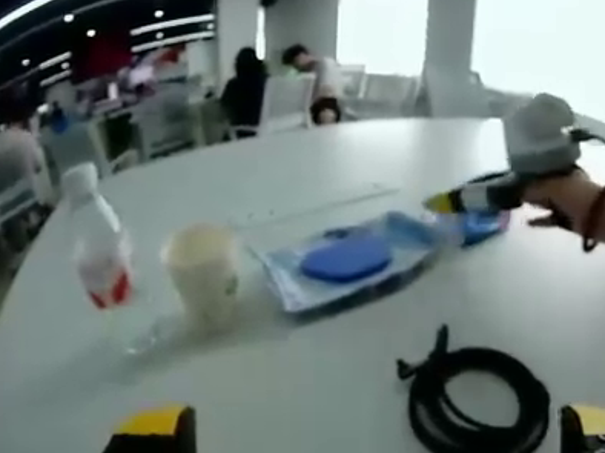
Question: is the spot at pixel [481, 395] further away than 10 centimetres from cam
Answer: yes

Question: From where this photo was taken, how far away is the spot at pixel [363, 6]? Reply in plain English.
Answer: Looks like 335 centimetres.

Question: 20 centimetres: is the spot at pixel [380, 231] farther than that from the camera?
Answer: yes

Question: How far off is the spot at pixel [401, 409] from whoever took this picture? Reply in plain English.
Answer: Approximately 20 centimetres.

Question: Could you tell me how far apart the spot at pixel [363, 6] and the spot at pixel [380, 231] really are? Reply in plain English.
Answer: Roughly 407 centimetres in a straight line.

